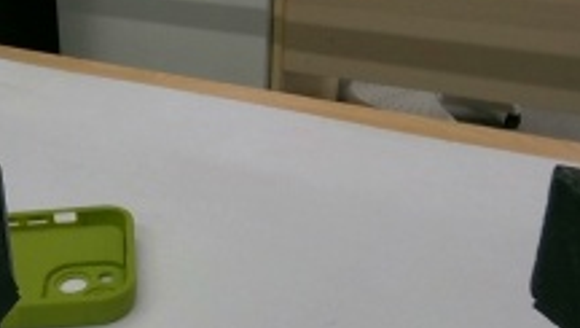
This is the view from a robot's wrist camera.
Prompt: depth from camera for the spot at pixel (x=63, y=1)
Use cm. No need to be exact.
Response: Around 175 centimeters.

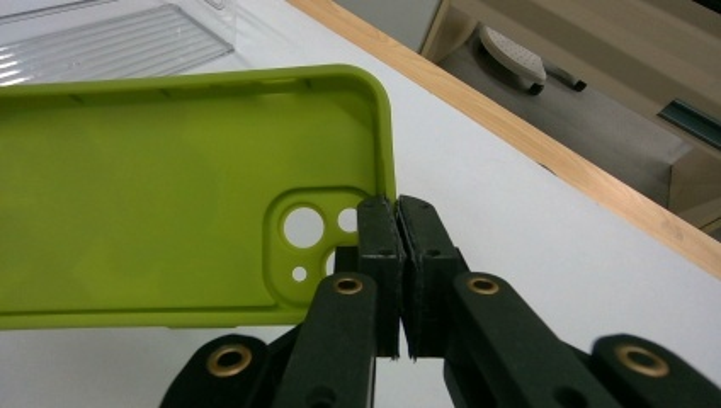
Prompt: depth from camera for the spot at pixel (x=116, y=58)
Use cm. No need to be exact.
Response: Around 31 centimeters.

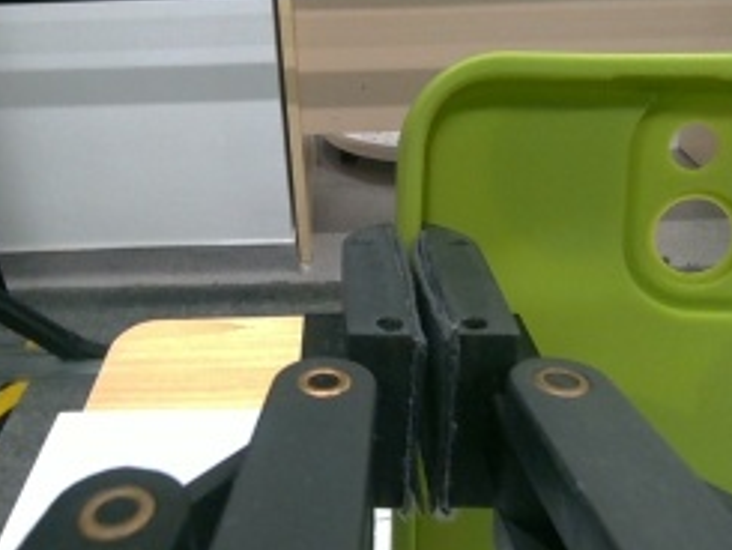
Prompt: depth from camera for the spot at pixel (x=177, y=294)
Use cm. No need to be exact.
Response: Around 144 centimeters.

